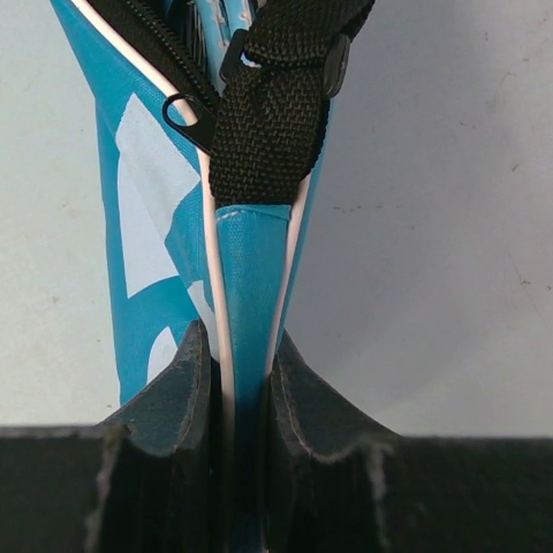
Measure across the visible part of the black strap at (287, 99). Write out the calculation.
Physical size ~ 2.1 cm
Endpoints: (227, 78), (327, 114)
Size in the image = sqrt((327 - 227)**2 + (114 - 78)**2) = 106 px
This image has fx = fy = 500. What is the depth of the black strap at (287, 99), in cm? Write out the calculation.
Distance = focal length * physical size / size in the image = 500 * 2.1 / 106 = 9.9 cm
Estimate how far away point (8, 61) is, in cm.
31.8
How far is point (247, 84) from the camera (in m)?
0.097
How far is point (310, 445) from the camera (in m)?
0.066
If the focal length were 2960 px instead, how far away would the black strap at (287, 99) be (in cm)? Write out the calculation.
Distance = focal length * physical size / size in the image = 2960 * 2.1 / 106 = 58.6 cm
